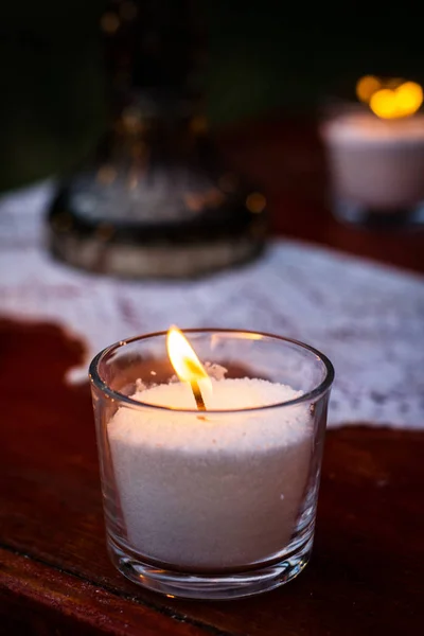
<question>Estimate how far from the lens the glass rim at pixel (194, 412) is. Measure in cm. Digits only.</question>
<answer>40.1</answer>
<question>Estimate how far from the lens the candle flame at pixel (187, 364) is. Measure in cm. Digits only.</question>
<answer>43.7</answer>
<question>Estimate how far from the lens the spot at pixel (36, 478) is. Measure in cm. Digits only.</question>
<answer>50.1</answer>
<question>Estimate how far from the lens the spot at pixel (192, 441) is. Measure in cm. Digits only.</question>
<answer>40.5</answer>
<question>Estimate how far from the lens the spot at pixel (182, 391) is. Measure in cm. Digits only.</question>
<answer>44.8</answer>
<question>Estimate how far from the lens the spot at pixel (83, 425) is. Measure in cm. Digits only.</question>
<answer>54.3</answer>
